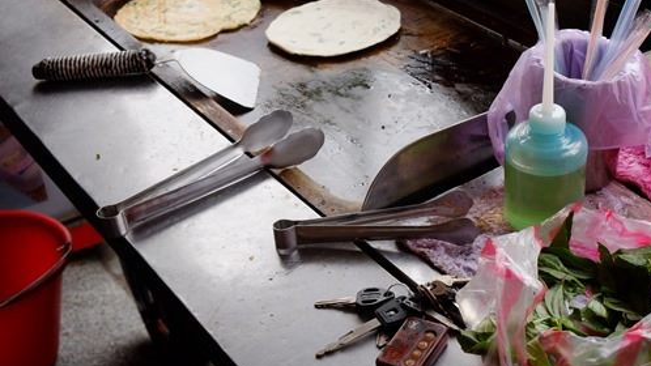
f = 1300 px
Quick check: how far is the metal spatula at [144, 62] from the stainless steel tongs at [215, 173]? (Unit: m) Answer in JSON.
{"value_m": 0.25}
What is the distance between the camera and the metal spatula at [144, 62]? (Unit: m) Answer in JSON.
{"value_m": 1.46}
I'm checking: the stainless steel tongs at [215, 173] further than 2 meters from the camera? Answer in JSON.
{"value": false}
